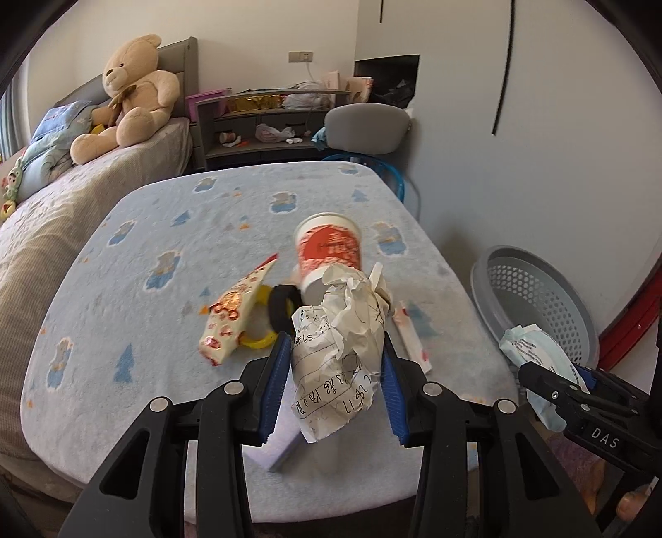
camera-to-point at (317,156) distance	1266 millimetres
farther one between the point at (231,102) and the point at (476,284)	The point at (231,102)
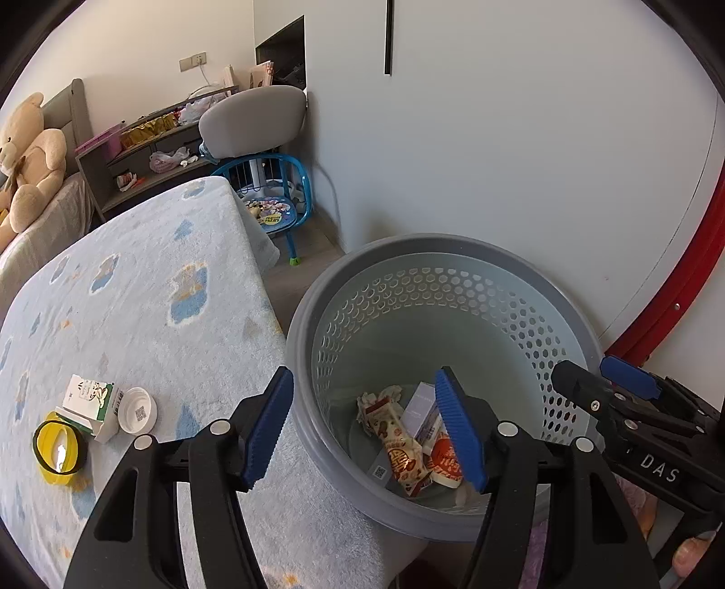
camera-to-point at (241,288) distance	250 millimetres
farther one between the point at (525,328) and the point at (179,396)	The point at (525,328)
